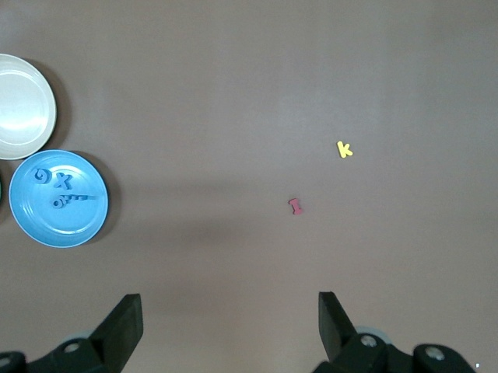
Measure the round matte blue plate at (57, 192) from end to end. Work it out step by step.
Physical span ≈ 19.7 cm
Edge pixels: (9, 198), (107, 198)
Span in pixels = 107 - 9 = 98 px
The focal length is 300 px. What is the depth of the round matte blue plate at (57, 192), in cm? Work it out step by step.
Depth = focal length · physical span / span in pixels = 300 · 19.7 / 98 = 60.3 cm
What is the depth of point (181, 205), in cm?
61.8
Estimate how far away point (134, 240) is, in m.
0.629
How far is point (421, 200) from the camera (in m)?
0.606
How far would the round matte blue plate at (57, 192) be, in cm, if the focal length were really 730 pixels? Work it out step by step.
Depth = focal length · physical span / span in pixels = 730 · 19.7 / 98 = 146.7 cm
